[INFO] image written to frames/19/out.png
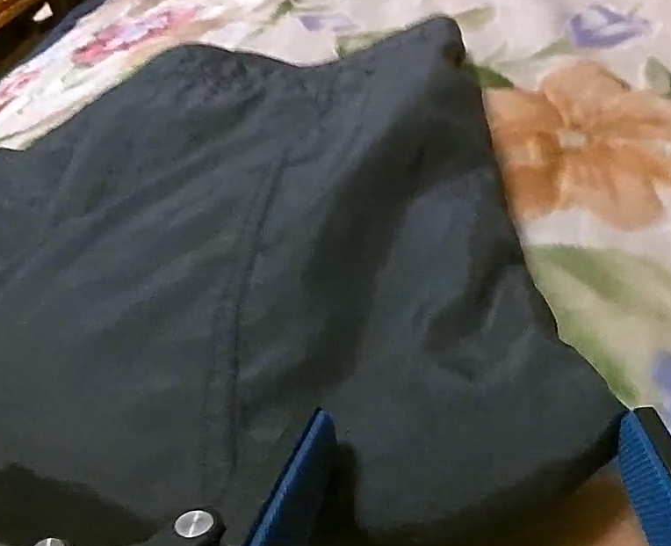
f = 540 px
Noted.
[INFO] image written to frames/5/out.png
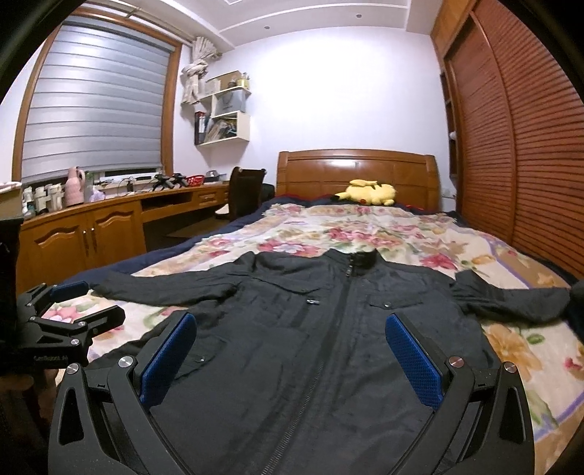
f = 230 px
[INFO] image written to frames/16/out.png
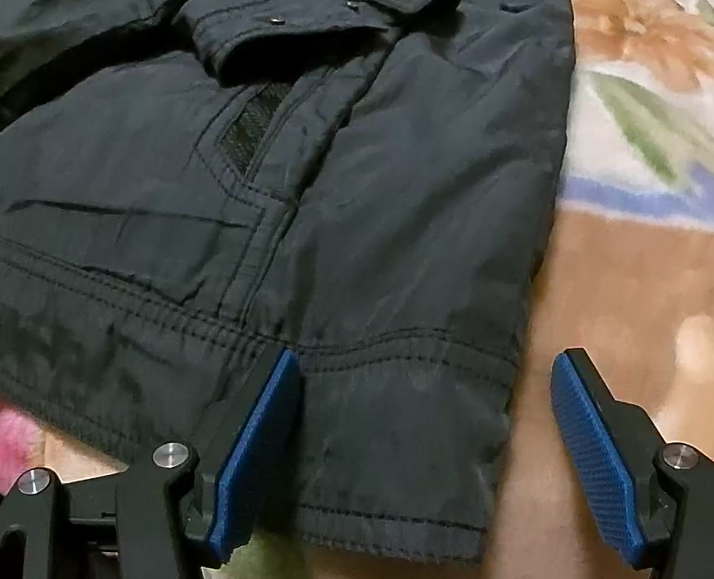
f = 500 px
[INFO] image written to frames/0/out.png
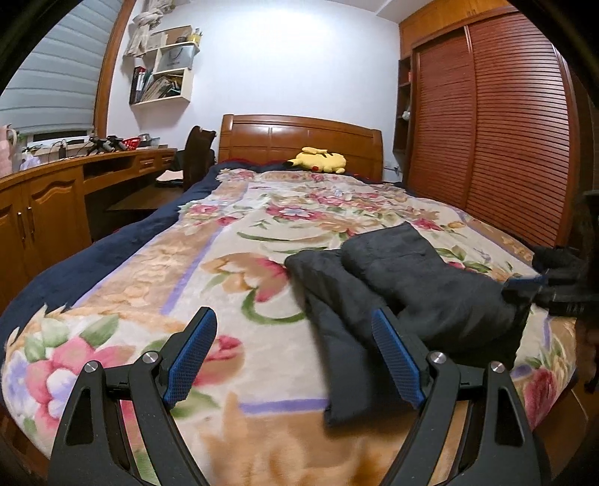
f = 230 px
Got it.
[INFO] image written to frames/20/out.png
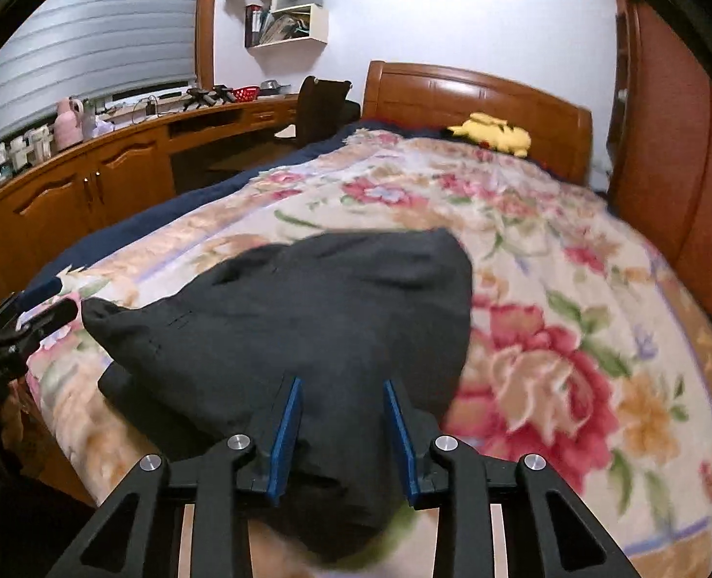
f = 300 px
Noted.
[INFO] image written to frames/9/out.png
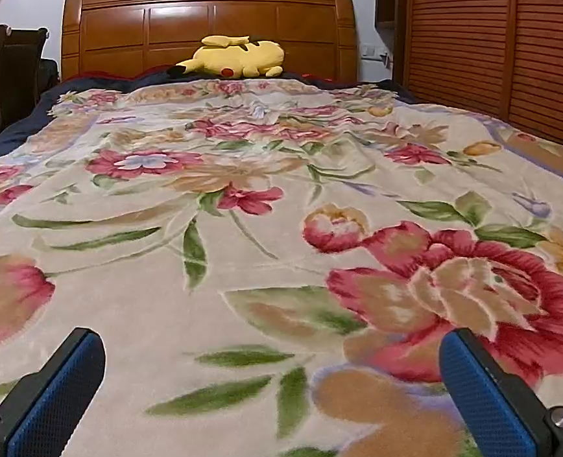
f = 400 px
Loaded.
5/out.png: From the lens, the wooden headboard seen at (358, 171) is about 1854 millimeters away.
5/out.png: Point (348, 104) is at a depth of 1808 millimeters.
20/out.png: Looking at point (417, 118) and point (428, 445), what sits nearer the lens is point (428, 445).
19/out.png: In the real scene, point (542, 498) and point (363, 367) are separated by 55 millimeters, point to point.
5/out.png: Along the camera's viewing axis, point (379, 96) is 1703 millimeters out.
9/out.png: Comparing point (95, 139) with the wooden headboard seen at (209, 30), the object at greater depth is the wooden headboard seen at (209, 30).
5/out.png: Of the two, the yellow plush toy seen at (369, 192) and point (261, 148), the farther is point (261, 148).
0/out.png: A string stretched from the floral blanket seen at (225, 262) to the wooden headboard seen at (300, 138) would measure 1612 millimeters.
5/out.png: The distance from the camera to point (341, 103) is 1823 millimeters.
